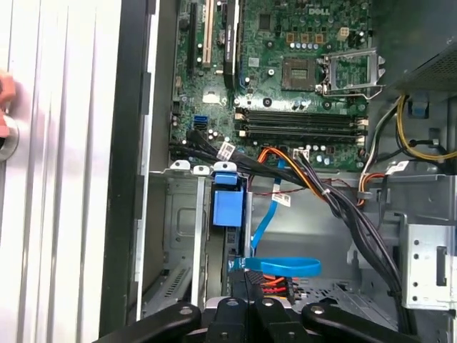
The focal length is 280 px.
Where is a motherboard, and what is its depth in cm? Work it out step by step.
Location: (268, 71)
Opposite edges: (174, 76), (353, 85)
Apparent size = sqrt((353 - 174)^2 + (85 - 76)^2) = 179 px
Actual size ≈ 22.0 cm
Distance from the camera = focal length * actual size / apparent size = 280 * 22.0 / 179 = 34.4 cm
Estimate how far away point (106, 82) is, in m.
0.384
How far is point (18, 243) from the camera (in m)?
0.377
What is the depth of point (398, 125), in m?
0.326
